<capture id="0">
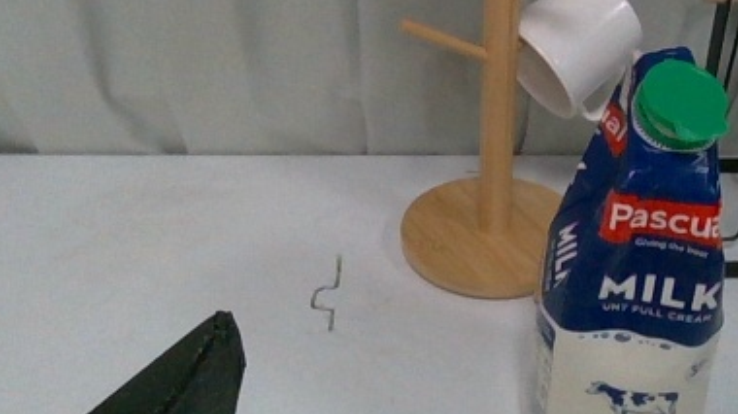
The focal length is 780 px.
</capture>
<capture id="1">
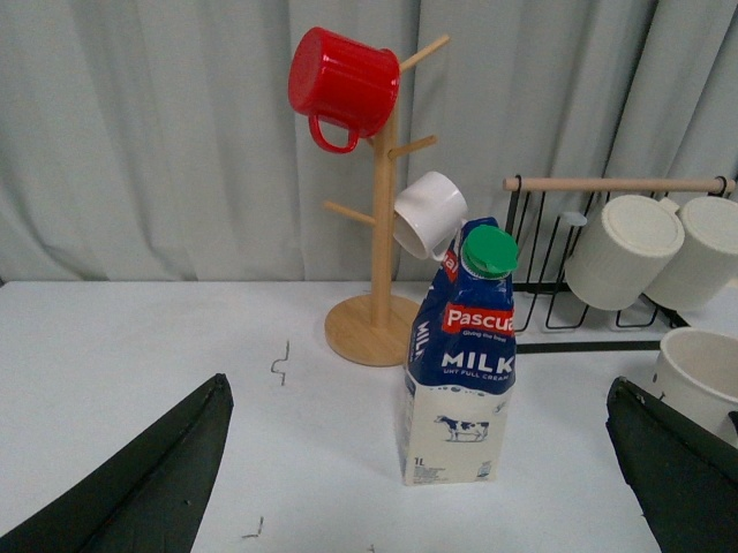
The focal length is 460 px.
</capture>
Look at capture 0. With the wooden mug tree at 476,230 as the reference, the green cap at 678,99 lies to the right in the picture.
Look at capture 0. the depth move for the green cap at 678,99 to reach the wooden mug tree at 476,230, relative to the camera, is farther
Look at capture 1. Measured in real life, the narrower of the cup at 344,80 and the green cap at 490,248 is the green cap.
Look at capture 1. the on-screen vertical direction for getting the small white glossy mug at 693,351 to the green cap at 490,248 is up
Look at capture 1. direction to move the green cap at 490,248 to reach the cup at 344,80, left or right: left
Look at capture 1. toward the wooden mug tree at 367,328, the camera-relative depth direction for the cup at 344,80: farther
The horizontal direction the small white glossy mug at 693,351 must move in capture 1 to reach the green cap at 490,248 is left.
